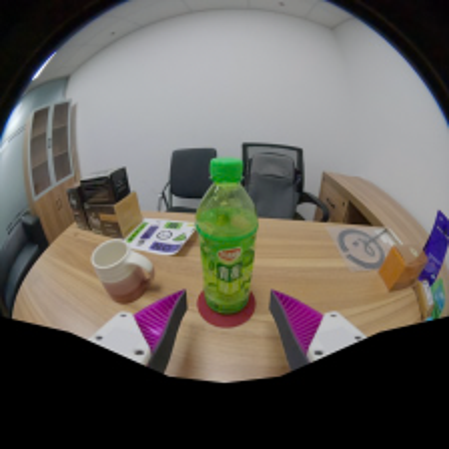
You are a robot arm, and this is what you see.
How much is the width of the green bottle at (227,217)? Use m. About 0.051 metres
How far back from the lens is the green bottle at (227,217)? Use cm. About 15.3 centimetres
